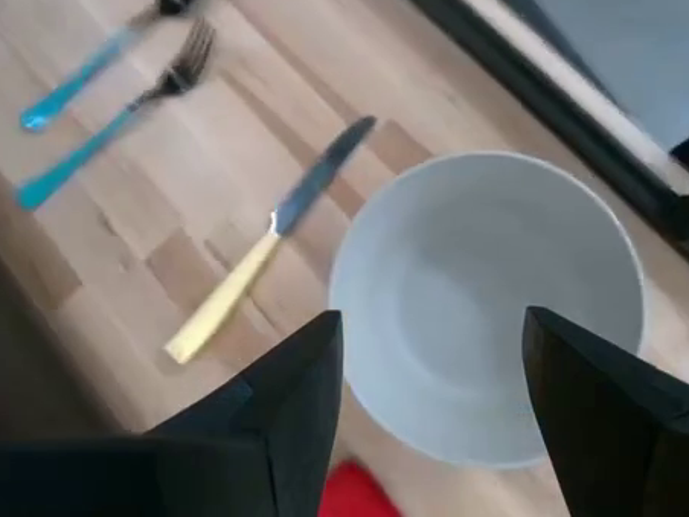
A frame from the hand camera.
**Along the approach axis only, how far from the fingertips to the knife located at 214,311? Answer in a sentence.**
For the fingertips to be even with the knife located at 214,311, the arm must advance 19.6 centimetres.

**Is the knife located at 214,311 left or right of the gripper, and by how much? Answer in a sentence.**
Compared with the fingertips, the knife located at 214,311 sits off to the side by 12.4 centimetres to the left.

